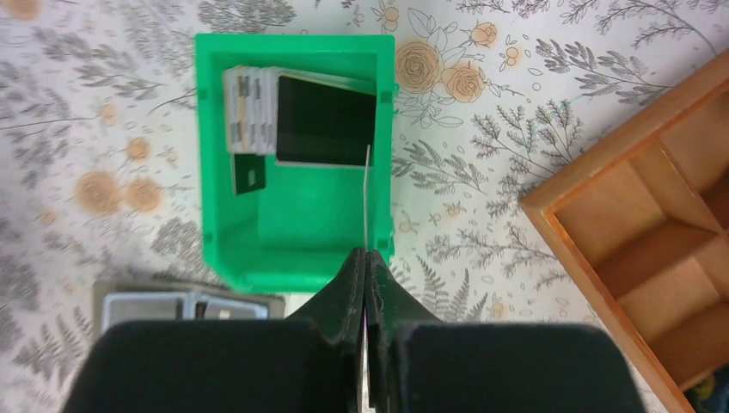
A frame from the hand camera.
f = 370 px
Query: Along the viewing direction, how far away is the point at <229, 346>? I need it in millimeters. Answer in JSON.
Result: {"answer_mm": 32}
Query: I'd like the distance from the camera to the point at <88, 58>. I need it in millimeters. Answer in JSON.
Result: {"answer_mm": 301}
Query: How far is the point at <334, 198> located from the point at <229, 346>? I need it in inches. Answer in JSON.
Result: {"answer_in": 10.9}
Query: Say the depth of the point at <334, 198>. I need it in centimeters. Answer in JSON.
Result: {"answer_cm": 30.9}
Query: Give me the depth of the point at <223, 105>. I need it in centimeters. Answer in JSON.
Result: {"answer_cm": 23.7}
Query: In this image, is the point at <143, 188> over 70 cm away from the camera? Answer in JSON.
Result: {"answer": false}
